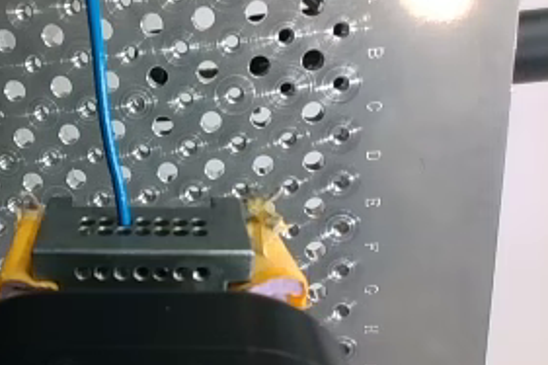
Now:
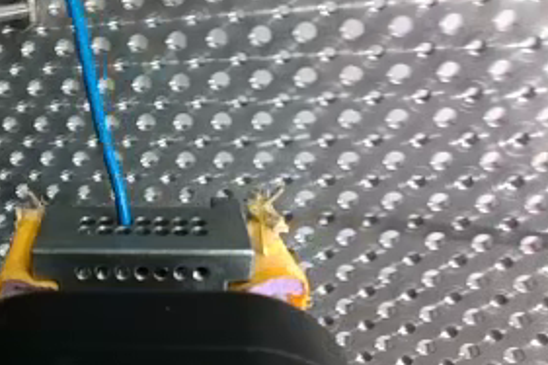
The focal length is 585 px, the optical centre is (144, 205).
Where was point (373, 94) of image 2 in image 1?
out of view
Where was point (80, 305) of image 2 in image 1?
on the gripper
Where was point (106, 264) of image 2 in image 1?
on the gripper
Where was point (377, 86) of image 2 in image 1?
out of view
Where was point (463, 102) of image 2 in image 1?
[1, 172]
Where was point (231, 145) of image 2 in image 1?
out of view
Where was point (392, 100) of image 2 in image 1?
out of view
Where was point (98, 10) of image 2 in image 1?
out of view
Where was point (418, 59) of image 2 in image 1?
out of view
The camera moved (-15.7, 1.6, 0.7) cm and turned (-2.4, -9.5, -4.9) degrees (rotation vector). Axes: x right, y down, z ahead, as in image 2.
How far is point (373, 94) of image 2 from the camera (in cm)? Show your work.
Match in image 1: out of view, so can't triangulate
Depth ≈ 26.8 cm
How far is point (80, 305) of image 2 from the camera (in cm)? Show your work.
Match in image 1: it moves with the camera, so can't triangulate
Depth ≈ 8.6 cm
